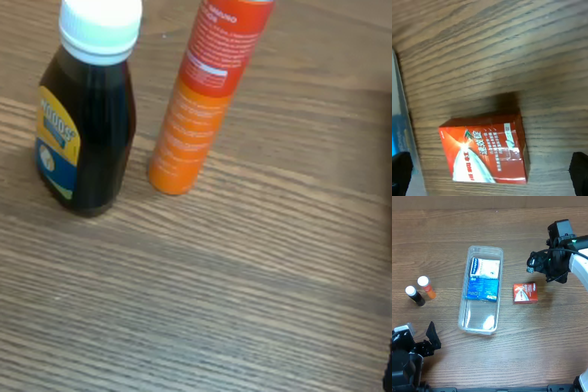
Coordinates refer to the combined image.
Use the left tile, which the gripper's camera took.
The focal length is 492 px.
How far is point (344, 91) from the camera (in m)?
0.37
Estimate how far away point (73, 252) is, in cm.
23.8
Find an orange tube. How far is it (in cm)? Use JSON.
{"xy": [217, 56], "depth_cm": 19.9}
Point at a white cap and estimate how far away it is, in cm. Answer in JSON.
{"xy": [100, 17], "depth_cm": 17.2}
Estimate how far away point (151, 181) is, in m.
0.27
